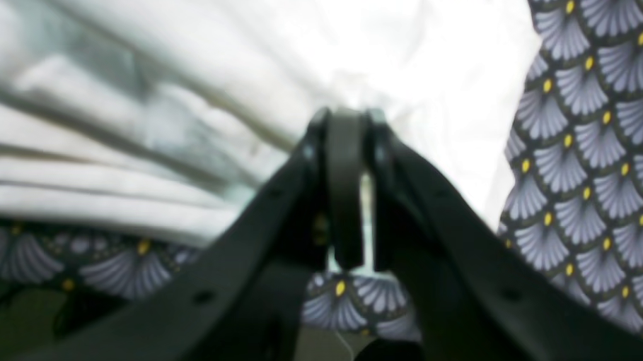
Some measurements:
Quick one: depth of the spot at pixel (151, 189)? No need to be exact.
14 centimetres
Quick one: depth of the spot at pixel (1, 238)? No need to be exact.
14 centimetres
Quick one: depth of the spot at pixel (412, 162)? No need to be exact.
9 centimetres
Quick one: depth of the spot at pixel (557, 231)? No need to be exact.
18 centimetres
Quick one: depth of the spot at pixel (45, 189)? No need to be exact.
13 centimetres
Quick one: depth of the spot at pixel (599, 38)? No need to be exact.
17 centimetres
